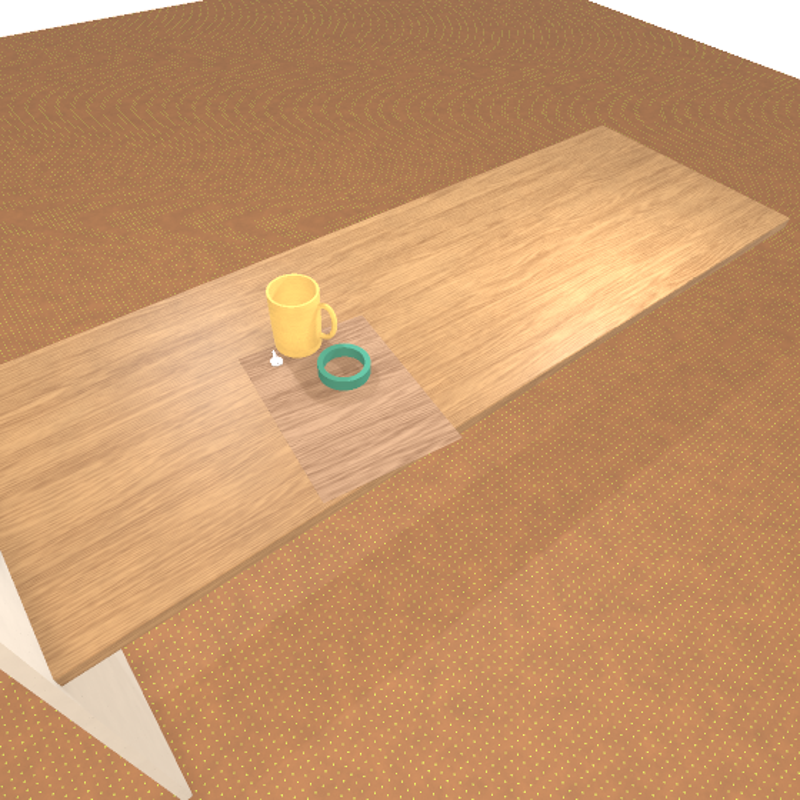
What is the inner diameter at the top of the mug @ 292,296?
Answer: ~8.5 centimeters
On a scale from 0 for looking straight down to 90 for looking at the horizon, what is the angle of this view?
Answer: ~41°
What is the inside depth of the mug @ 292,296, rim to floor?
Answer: ~12.2 centimeters
